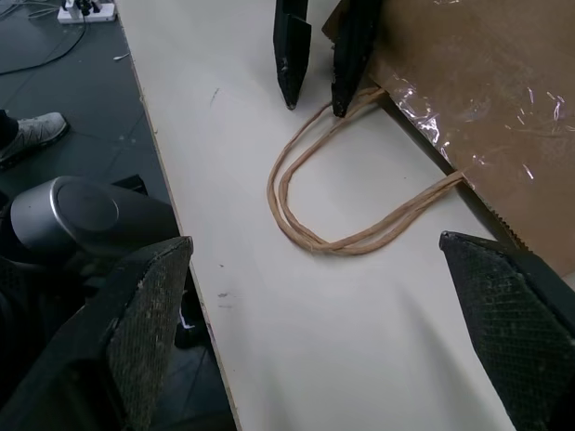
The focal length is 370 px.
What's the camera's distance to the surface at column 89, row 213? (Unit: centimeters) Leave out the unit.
35.5
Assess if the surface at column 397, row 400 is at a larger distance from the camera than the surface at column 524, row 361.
Yep.
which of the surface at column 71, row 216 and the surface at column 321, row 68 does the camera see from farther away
surface at column 71, row 216
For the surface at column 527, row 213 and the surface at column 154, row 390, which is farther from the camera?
surface at column 527, row 213
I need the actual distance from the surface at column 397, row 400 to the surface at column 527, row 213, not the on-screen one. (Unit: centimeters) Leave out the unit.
10.3
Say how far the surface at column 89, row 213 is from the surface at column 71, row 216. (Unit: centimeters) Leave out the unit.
1.7
